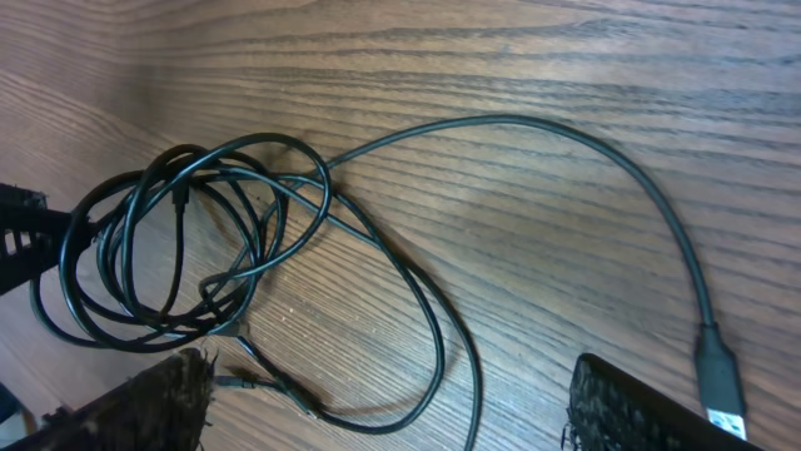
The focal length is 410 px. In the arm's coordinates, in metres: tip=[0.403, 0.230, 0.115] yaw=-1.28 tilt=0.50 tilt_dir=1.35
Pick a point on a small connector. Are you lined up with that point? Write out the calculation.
Small connector: at (721, 396)
Spot straight below the gripper: (503, 251)
Gap right in the picture ≈ 0.093 m
Gap up in the picture ≈ -0.049 m
Picture right, in the arm's axes = (cos(yaw), sin(yaw)) = (cos(-1.28), sin(-1.28)) = (0.287, -0.958)
Picture up, in the arm's axes = (-sin(yaw), cos(yaw)) = (0.958, 0.287)
Move = gap right * picture right + gap up * picture up = 0.093 * (0.287, -0.958) + (-0.049) * (0.958, 0.287) = (-0.020, -0.103) m
New position = tip + move = (0.403, 0.230) + (-0.020, -0.103) = (0.383, 0.127) m
Length of the move = sqrt((-0.020)^2 + (-0.103)^2) = 0.105 m
Lined up (within 0.02 m)? 0.105 >= 0.02, so no
